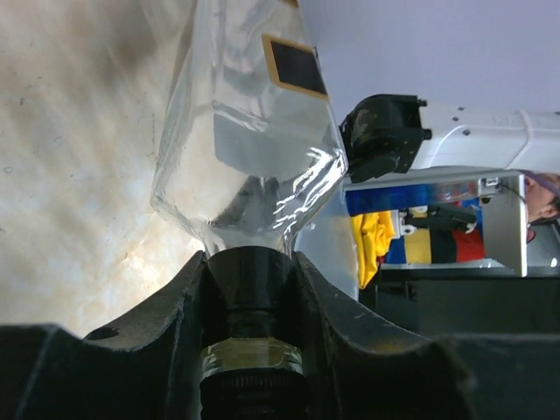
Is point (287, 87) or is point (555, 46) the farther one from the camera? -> The farther one is point (555, 46).
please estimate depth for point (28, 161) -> Somewhere near 0.141 meters.
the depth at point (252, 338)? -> Roughly 0.098 meters from the viewpoint.
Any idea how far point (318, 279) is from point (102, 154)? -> Straight line: 0.129 meters.
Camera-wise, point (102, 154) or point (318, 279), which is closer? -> Point (318, 279), it seems.
